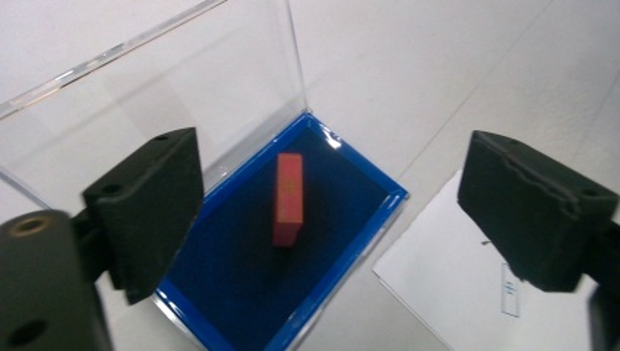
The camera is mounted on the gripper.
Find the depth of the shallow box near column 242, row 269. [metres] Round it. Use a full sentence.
Relative to the camera, the shallow box near column 242, row 269 sits at a depth of 0.16 m.

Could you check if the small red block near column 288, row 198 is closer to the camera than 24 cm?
Yes

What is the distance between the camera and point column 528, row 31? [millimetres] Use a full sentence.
In this image, the depth of point column 528, row 31 is roughly 313 mm.

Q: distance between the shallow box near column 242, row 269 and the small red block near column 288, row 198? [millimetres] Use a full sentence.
The shallow box near column 242, row 269 and the small red block near column 288, row 198 sit about 52 mm from each other.

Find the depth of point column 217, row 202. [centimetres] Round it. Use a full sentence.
Seen from the camera, point column 217, row 202 lies at a depth of 17 cm.

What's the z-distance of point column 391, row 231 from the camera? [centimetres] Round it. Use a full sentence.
The distance between the lens and point column 391, row 231 is 19 cm.

